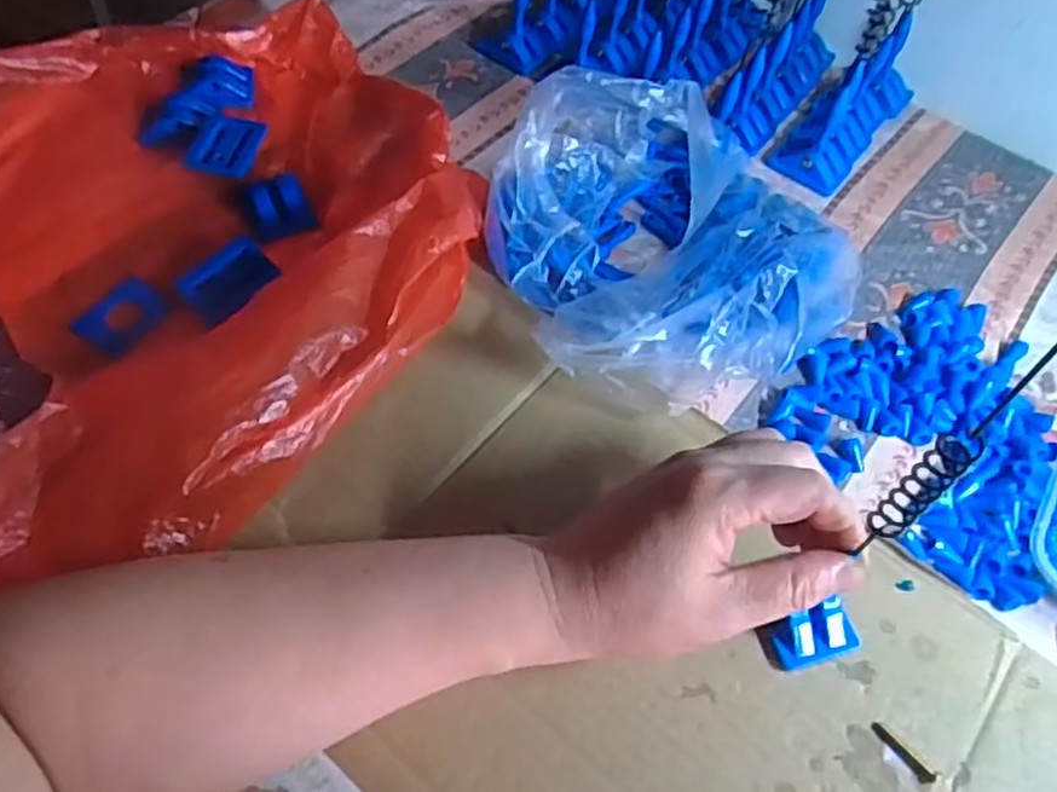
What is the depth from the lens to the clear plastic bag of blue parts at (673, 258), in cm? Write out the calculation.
Edge pixels: (525, 101), (793, 369)
True size across the line of sight ~ 19.5 cm
Size in the image = sqrt((793 - 525)**2 + (369 - 101)**2) = 379 px
Focal length ~ 810 px
Distance = focal length * true size / size in the image = 810 * 19.5 / 379 = 41.7 cm
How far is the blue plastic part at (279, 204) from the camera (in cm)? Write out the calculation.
Edge pixels: (246, 218), (309, 199)
True size across the line of sight ~ 3.6 cm
Size in the image = sqrt((309 - 246)**2 + (218 - 199)**2) = 66 px
Distance = focal length * true size / size in the image = 810 * 3.6 / 66 = 44.2 cm
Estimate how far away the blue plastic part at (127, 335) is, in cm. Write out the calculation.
Edge pixels: (89, 344), (157, 289)
True size across the line of sight ~ 4.4 cm
Size in the image = sqrt((157 - 89)**2 + (344 - 289)**2) = 87 px
Distance = focal length * true size / size in the image = 810 * 4.4 / 87 = 41.0 cm
